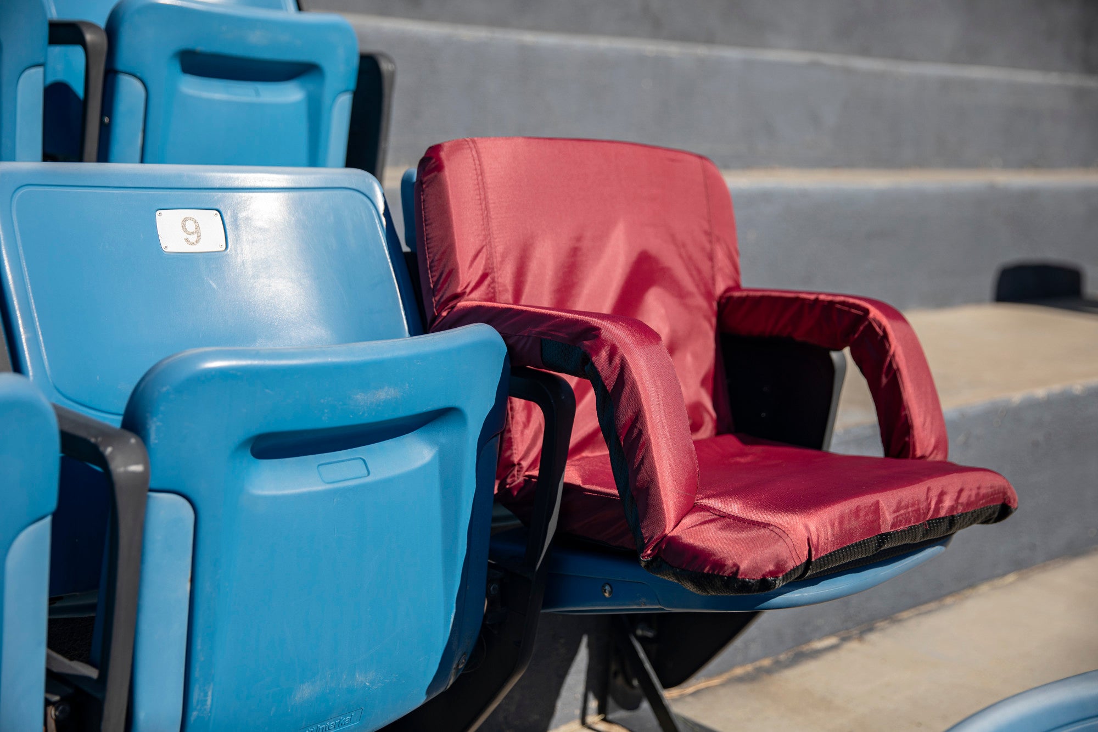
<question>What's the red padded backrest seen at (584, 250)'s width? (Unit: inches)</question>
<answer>15.9 inches</answer>
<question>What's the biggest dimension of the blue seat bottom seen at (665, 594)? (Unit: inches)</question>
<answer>17.7 inches</answer>
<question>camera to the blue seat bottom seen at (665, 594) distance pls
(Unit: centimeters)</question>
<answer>158.2 centimeters</answer>
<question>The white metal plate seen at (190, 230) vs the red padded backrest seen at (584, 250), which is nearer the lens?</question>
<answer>the white metal plate</answer>
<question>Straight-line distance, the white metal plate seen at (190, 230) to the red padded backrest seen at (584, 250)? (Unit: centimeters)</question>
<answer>50.6 centimeters</answer>
